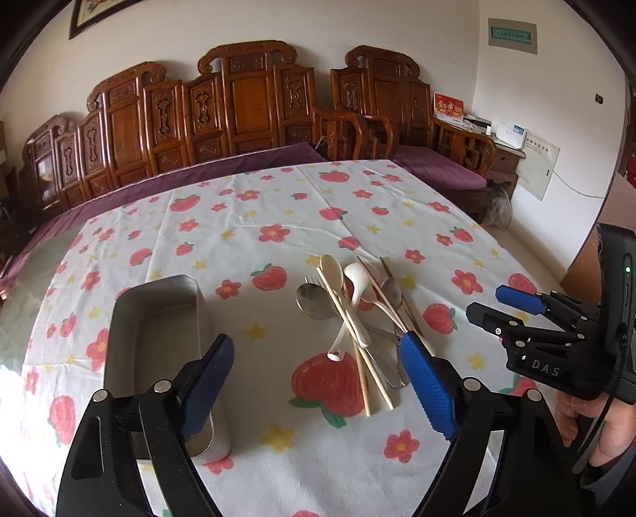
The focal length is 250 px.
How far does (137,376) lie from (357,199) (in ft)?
1.678

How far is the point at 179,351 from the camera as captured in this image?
0.246m

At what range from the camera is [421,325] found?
0.927ft

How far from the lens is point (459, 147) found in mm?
1125

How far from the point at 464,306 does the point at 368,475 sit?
25.6cm

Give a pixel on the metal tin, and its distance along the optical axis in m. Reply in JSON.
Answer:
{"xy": [159, 342], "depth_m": 0.250}

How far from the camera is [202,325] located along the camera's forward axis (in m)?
0.227

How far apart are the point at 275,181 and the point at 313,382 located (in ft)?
1.614

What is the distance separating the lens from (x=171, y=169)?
3.409ft

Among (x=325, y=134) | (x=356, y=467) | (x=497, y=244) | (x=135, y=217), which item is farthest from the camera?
(x=325, y=134)

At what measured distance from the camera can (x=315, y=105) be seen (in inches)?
42.66

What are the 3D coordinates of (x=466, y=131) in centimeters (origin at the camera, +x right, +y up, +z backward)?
(85.1, 79.1, -103.6)

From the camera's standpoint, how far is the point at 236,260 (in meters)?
0.364

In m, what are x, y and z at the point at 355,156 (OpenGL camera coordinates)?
(0.135, 0.405, -0.800)

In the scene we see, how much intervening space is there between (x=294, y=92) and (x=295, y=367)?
1.309 meters

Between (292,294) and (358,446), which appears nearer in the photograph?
(358,446)

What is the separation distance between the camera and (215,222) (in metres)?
0.441

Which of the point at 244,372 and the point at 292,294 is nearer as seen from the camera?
the point at 244,372
